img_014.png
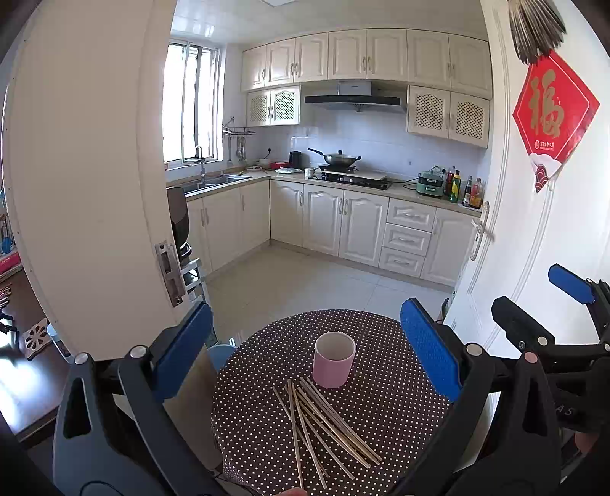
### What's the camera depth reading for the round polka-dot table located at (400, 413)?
Approximately 0.34 metres.

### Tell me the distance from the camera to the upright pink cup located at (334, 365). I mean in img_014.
Approximately 0.38 metres.

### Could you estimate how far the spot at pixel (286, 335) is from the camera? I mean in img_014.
Approximately 0.55 metres.

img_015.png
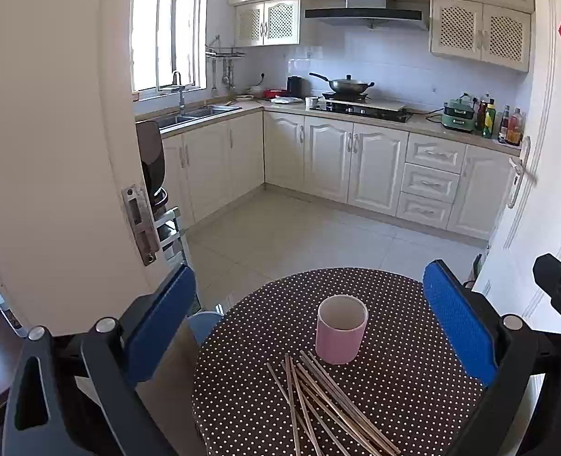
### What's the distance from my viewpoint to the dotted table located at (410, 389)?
Approximately 0.38 metres.

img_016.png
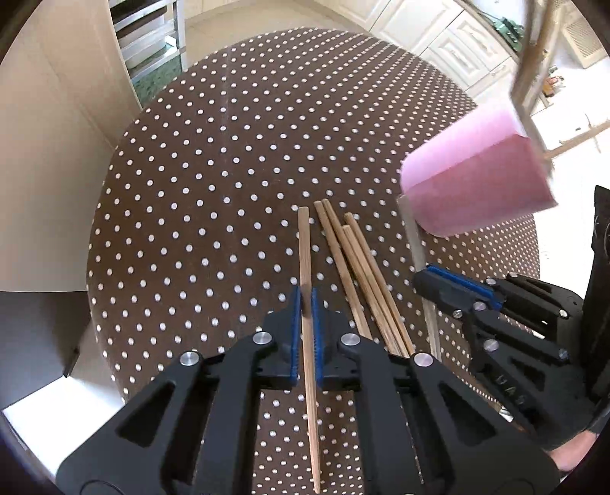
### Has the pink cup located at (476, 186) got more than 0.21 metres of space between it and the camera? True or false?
False.

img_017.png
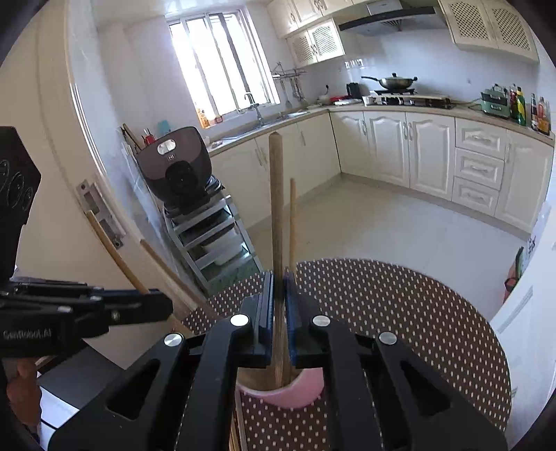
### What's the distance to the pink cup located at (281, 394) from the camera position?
Approximately 0.14 metres.

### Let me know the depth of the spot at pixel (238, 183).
Approximately 1.54 metres.

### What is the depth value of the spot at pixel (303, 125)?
Approximately 1.69 metres.

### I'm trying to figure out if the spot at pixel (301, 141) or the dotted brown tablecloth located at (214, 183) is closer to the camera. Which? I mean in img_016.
The dotted brown tablecloth located at (214, 183).

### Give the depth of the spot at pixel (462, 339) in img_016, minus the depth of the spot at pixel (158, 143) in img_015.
-0.67 metres.

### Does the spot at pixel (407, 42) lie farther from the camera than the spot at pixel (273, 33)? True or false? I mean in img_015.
False.

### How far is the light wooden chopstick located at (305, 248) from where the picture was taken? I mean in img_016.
Approximately 0.13 metres.

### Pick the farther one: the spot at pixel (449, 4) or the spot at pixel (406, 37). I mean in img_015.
The spot at pixel (406, 37).

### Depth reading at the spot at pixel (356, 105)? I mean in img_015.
Approximately 1.84 metres.

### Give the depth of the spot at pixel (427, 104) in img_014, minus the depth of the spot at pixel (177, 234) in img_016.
1.43 metres.

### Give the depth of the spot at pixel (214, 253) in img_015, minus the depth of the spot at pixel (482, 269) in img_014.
1.12 metres.

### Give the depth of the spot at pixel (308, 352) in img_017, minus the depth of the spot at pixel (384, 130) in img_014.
-1.94 metres.

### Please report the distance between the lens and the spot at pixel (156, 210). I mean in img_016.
Approximately 0.11 metres.

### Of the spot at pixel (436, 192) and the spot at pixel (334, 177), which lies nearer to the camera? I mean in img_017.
The spot at pixel (436, 192).

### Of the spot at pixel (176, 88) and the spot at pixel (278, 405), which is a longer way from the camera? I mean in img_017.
The spot at pixel (176, 88).

